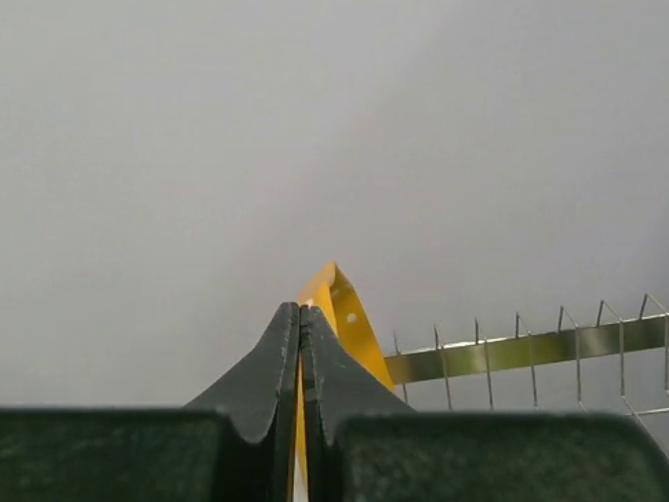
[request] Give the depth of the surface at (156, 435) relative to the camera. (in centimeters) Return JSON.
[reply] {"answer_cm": 3}
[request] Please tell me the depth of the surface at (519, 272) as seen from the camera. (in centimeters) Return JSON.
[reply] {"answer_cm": 47}
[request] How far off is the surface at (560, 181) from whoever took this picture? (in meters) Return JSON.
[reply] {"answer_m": 0.44}
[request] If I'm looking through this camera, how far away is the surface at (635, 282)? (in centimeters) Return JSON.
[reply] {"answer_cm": 50}
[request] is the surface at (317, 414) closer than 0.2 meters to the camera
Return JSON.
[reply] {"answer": true}
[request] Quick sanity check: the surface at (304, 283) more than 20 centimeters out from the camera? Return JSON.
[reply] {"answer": true}
